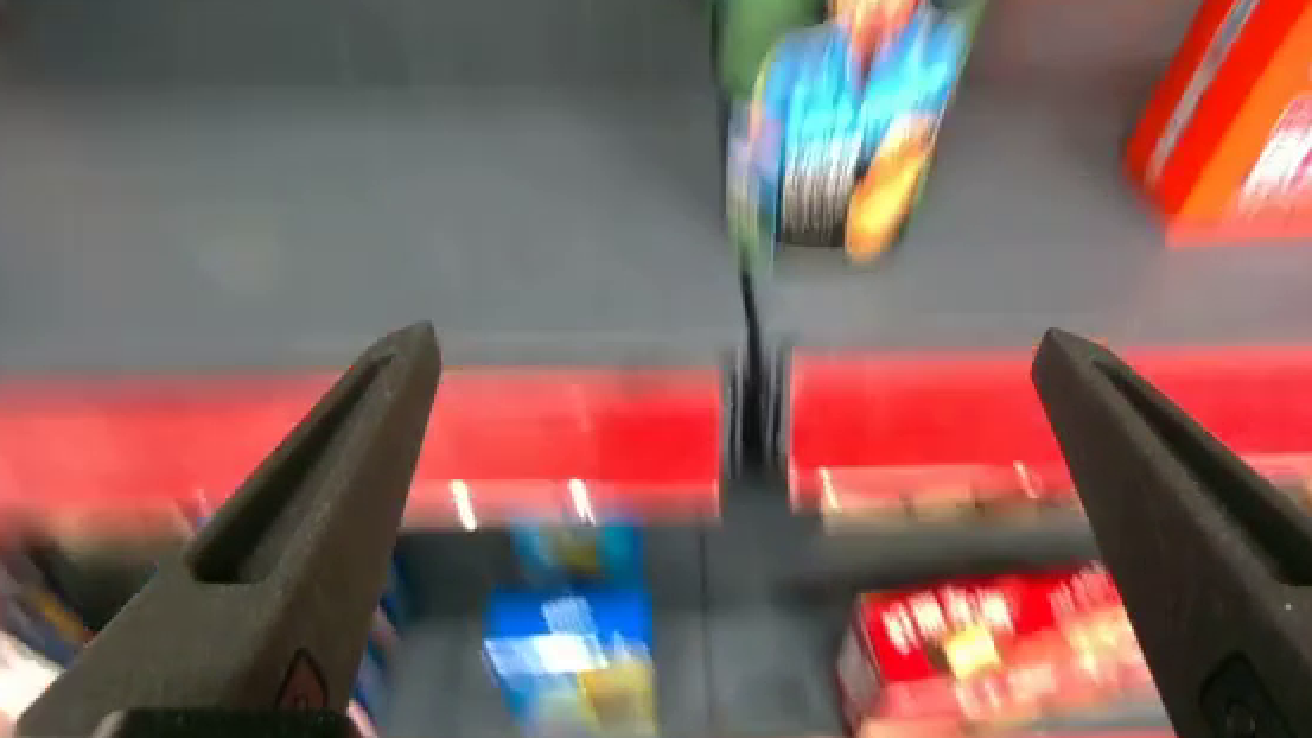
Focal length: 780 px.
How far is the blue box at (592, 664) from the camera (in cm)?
44.8
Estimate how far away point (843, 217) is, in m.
0.23
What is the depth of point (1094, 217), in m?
0.26
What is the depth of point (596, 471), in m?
0.23
